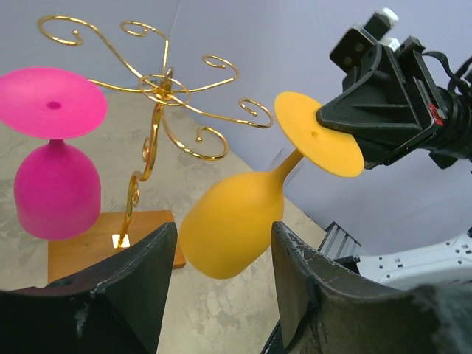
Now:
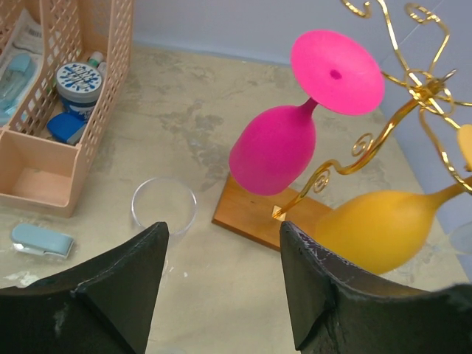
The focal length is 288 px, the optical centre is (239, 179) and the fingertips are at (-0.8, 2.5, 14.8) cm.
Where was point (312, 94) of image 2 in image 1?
[35, 133]
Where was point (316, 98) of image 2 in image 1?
[43, 135]
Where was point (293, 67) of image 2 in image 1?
[2, 118]
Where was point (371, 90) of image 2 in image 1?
[93, 105]
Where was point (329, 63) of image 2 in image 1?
[40, 98]
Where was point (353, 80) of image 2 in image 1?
[72, 103]
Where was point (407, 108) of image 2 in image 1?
[157, 108]
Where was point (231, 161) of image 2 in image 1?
[23, 221]
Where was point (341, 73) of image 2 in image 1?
[59, 101]
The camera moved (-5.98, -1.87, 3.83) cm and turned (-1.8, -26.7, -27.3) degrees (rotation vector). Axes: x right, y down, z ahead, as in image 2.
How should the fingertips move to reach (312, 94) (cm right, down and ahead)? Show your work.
Same point in image 1: (35, 133)
Lens distortion: small
Corrected for the turn = (35, 133) rotated by (1.8, 26.7, 27.3) degrees = (227, 85)
Disparity in x = 227 - 312 = -85 px
Pixels from centre = 227 - 239 = -12 px
Depth = (focal length * move right - pixels from centre * move ahead) / disparity = (288 * (-5.98) - (-12) * 3.83) / (-85) = (-1722.24 - (-45.96)) / (-85) = -1676.28 / (-85) = 19.7 cm
Right of the camera = (x - centre x) * depth / focal length = (312 - 239) * 19.7 / 288 = 5.0 cm
Down from the camera = (y - centre y) * depth / focal length = (94 - 179) * 19.7 / 288 = -5.8 cm
From the fingertips = (right, down, depth) - fingertips = (5.0, -5.8, 19.7) - (-0.8, 2.5, 14.8) = (5.8, -8.3, 4.9) cm
Between the fingers? no
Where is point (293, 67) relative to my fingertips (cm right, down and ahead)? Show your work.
Same point in image 1: (2, 118)
Lens distortion: small
Corrected for the turn = (2, 118) rotated by (1.8, 26.7, 27.3) degrees = (212, 65)
Disparity in x = 212 - 293 = -81 px
Pixels from centre = 212 - 239 = -27 px
Depth = (focal length * move right - pixels from centre * move ahead) / disparity = (288 * (-5.98) - (-27) * 3.83) / (-81) = (-1722.24 - (-103.41)) / (-81) = -1618.83 / (-81) = 20.0 cm
Right of the camera = (x - centre x) * depth / focal length = (293 - 239) * 20.0 / 288 = 3.8 cm
Down from the camera = (y - centre y) * depth / focal length = (67 - 179) * 20.0 / 288 = -7.8 cm
From the fingertips = (right, down, depth) - fingertips = (3.8, -7.8, 20.0) - (-0.8, 2.5, 14.8) = (4.6, -10.3, 5.2) cm
Between the fingers? no
